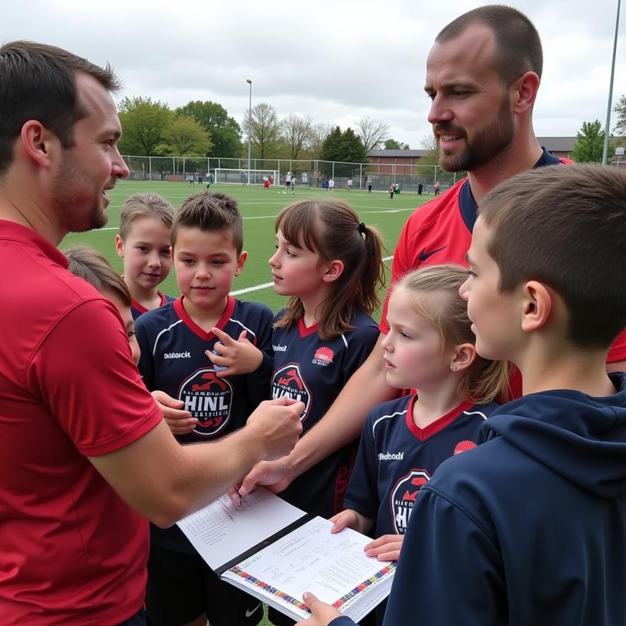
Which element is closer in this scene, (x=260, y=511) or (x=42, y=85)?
(x=42, y=85)

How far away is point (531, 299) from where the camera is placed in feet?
3.81

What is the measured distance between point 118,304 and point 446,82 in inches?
64.0

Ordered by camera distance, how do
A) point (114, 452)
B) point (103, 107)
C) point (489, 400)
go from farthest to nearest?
point (489, 400) → point (103, 107) → point (114, 452)

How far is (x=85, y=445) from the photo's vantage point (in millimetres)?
1361

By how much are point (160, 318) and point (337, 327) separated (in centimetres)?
83

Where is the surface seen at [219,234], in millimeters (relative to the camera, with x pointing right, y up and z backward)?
(-439, 368, -2755)

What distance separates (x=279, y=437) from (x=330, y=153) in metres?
74.2

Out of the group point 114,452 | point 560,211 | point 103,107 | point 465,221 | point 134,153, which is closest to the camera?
point 560,211

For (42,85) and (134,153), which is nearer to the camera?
(42,85)

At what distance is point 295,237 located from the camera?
8.88 ft

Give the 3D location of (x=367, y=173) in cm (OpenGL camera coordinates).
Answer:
(540, 1392, -5908)

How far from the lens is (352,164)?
56.0 m

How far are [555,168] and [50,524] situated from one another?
1437mm

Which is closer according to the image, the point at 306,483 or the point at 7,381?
the point at 7,381

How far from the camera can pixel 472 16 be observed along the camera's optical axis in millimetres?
2406

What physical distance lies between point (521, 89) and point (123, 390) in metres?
1.96

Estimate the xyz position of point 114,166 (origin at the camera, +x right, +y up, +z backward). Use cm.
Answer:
(-58, 43, -171)

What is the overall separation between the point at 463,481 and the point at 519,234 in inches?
19.6

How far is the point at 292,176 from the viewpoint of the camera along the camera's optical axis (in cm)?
4990

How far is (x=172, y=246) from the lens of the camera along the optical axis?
3057mm

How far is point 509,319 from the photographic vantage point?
1.21 m

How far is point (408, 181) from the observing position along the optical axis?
58.1m
